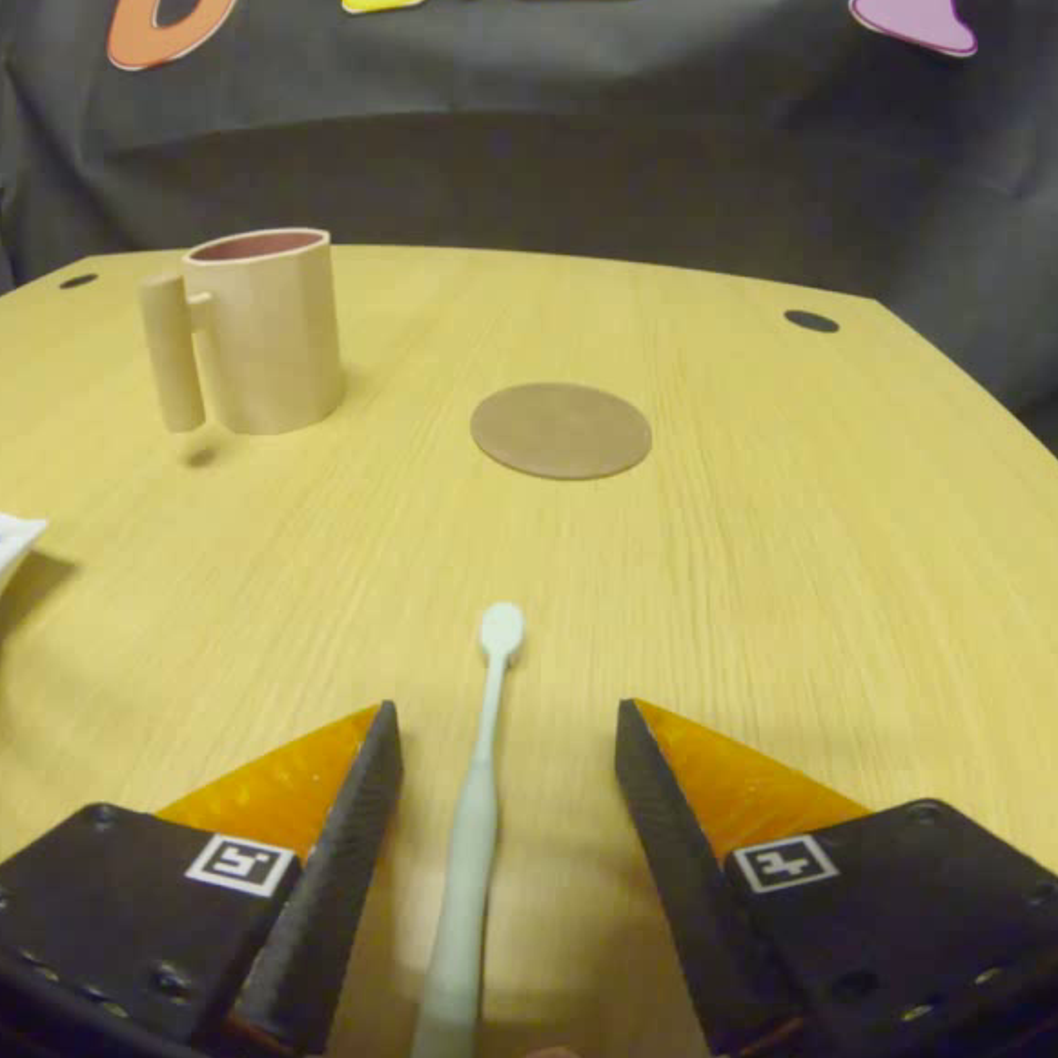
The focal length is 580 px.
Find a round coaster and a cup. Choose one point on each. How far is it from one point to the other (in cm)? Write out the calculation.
Round coaster: pixel (563, 432), depth: about 27.5 cm
Cup: pixel (241, 295), depth: about 21.8 cm
Offset in the image plane: about 15.3 cm
Depth offset = 27.5 - 21.8 = 5.7 cm
Distance = sqrt(offset in the image plane^2 + depth offset^2) = sqrt(15.3^2 + 5.7^2) = 16.3 cm
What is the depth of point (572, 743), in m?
0.138
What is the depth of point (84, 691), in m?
0.131
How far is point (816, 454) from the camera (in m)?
0.270
